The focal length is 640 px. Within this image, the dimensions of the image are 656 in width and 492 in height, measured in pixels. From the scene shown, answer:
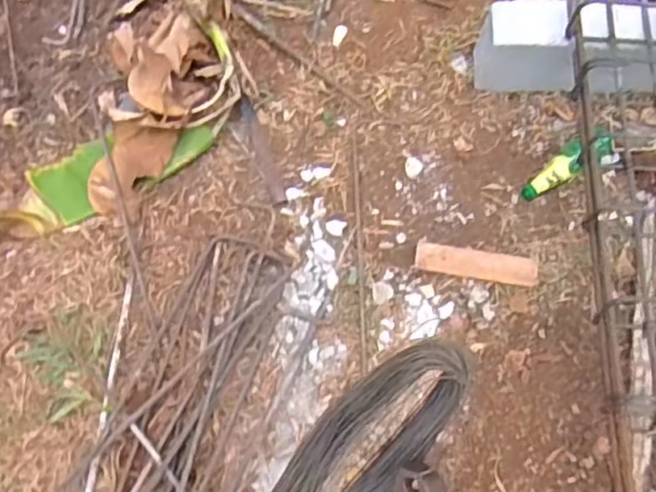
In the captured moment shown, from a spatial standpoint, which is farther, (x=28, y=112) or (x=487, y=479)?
(x=28, y=112)

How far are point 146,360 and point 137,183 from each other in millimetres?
338

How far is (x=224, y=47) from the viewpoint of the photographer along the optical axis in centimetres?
127.9

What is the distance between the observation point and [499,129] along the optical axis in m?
1.317

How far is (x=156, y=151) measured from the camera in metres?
1.243

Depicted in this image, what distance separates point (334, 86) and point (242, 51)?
0.208 meters

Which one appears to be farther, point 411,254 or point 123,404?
point 411,254

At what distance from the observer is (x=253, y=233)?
1.251 metres

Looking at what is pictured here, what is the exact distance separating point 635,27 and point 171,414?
1078 mm

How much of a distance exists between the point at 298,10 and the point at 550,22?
53.2 centimetres

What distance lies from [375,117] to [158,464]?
78.3 centimetres

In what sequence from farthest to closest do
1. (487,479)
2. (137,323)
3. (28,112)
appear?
1. (28,112)
2. (137,323)
3. (487,479)

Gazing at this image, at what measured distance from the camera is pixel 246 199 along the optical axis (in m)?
1.278

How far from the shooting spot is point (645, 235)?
1.239 meters

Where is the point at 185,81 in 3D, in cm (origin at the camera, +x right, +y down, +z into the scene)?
(-28.4, -32.9, 129.3)

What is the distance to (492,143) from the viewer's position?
1309 millimetres

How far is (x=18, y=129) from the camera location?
4.254 ft

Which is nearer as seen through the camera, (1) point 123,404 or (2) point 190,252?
(1) point 123,404

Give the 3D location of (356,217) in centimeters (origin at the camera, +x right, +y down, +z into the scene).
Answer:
(5.6, -5.6, 126.5)

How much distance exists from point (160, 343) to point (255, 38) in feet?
2.183

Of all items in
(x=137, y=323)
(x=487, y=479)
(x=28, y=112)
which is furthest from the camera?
(x=28, y=112)

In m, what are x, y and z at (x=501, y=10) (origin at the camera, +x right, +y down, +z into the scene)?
(0.324, -0.441, 1.198)

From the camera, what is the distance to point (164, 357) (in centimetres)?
116.3
